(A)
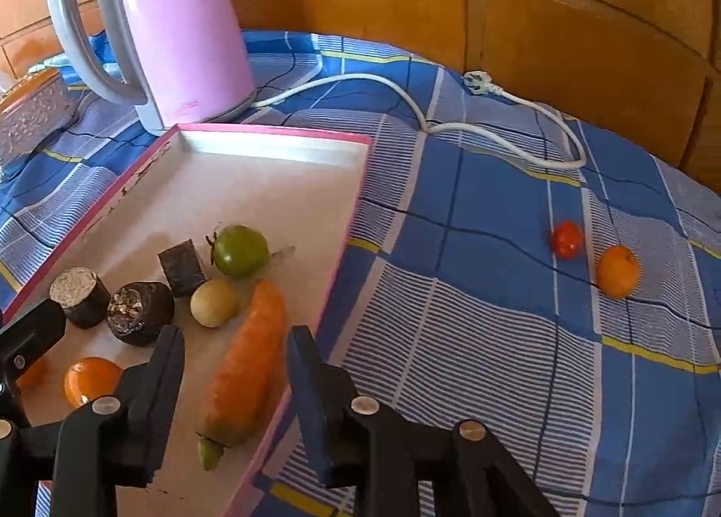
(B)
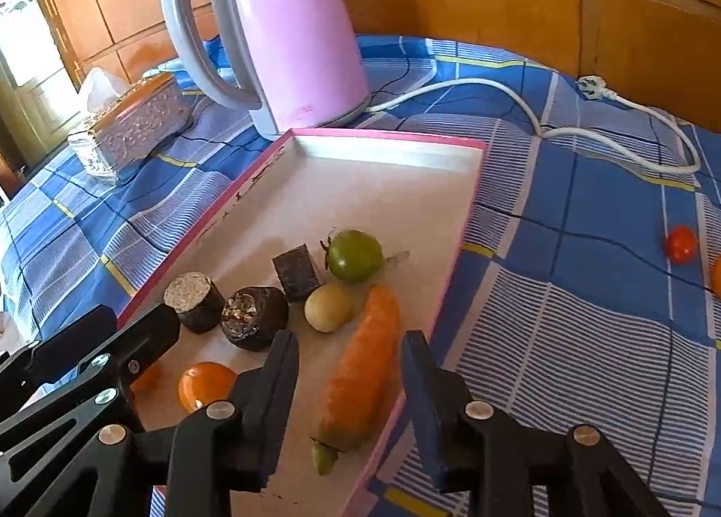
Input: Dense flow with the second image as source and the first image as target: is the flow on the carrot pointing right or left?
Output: Left
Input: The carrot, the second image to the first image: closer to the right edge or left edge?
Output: Left edge
